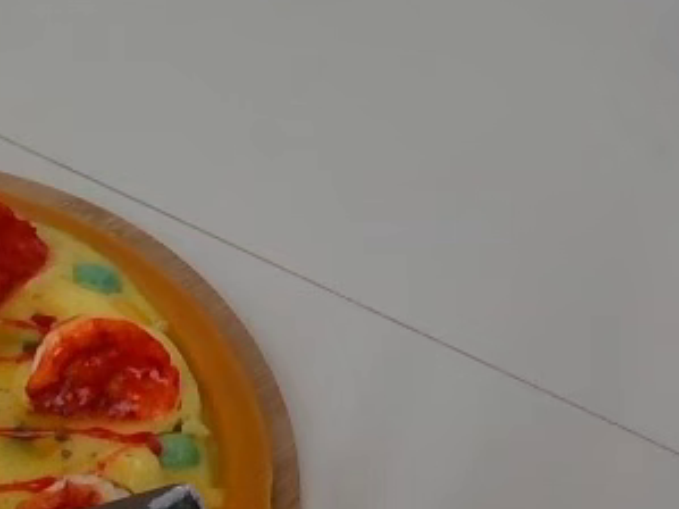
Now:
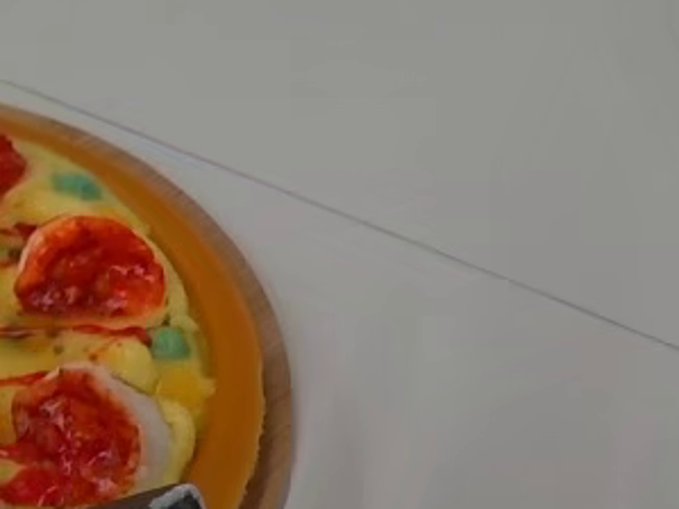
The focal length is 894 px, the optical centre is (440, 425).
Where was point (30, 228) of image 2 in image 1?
[47, 321]
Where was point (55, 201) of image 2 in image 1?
[74, 294]
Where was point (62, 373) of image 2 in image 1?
[67, 486]
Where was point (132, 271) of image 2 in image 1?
[147, 374]
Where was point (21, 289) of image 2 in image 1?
[33, 389]
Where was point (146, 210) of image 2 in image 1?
[164, 301]
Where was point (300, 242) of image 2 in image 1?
[318, 338]
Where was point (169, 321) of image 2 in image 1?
[180, 427]
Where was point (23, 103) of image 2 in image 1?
[50, 180]
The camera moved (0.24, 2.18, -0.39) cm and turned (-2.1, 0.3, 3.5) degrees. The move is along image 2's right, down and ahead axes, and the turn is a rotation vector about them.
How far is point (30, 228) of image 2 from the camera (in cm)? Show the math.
Match in image 1: (47, 321)
Lens distortion: small
Without the rotation = (47, 321) rotated by (2.1, -0.3, -3.5) degrees = (33, 312)
Disparity in y = 312 − 228 = 84 px
Pixels from centre = 312 − 425 = -113 px
Depth = (focal length × move down − pixels from centre × move ahead) ÷ disparity = (894 × 2.18 − (-113) × (-0.39)) ÷ 84 = (1948.92 − 44.07) ÷ 84 = 1904.85 ÷ 84 = 22.7 cm
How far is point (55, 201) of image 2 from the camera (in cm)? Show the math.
Match in image 1: (74, 294)
Lens distortion: small
Without the rotation = (74, 294) rotated by (2.1, -0.3, -3.5) degrees = (58, 283)
Disparity in y = 283 − 201 = 82 px
Pixels from centre = 283 − 425 = -142 px
Depth = (focal length × move down − pixels from centre × move ahead) ÷ disparity = (894 × 2.18 − (-142) × (-0.39)) ÷ 82 = (1948.92 − 55.38) ÷ 82 = 1893.54 ÷ 82 = 23.1 cm
